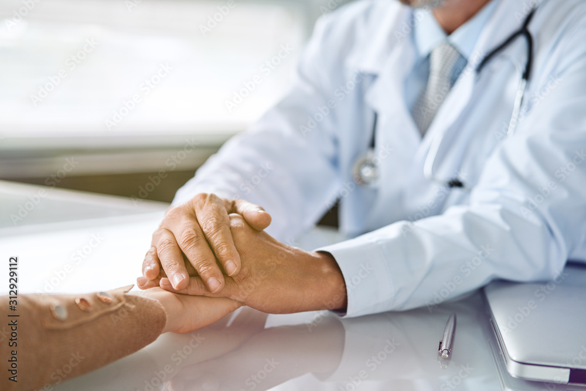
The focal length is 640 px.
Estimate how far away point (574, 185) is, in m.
1.024
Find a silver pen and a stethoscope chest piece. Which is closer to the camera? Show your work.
Silver pen: pixel (447, 342), depth ≈ 83.5 cm
Stethoscope chest piece: pixel (365, 169), depth ≈ 144.6 cm
Compare the depths: 83.5 < 144.6
Closer to the camera: silver pen
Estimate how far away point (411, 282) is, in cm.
94.3
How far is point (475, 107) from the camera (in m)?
1.298
